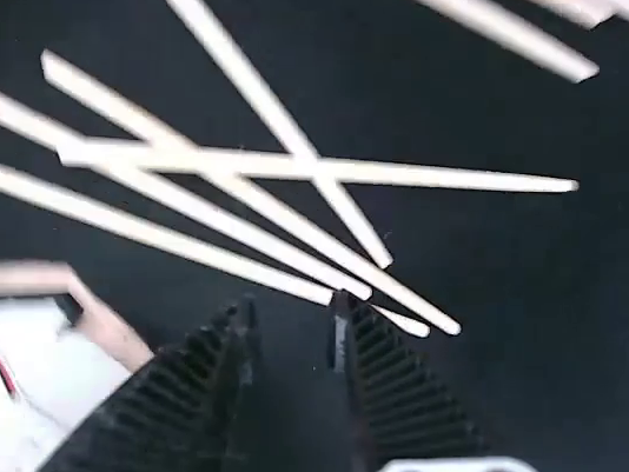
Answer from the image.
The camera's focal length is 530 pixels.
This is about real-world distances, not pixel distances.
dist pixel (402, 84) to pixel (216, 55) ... 2.7 in
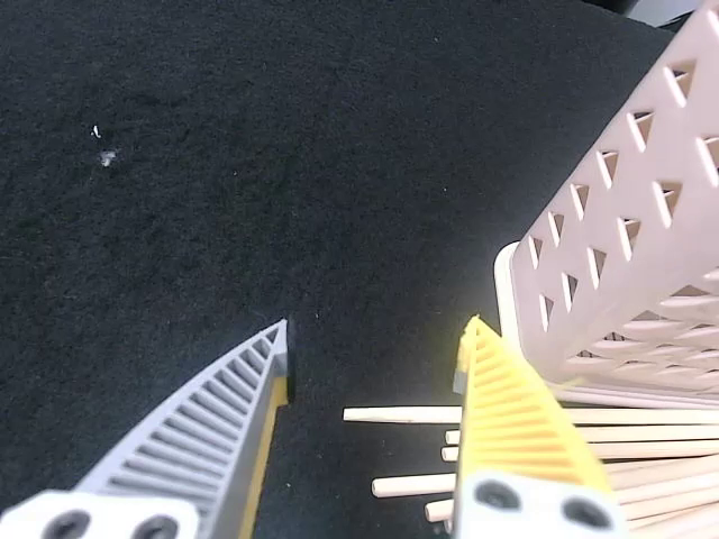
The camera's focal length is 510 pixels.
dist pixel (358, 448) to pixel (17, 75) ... 9.4 in
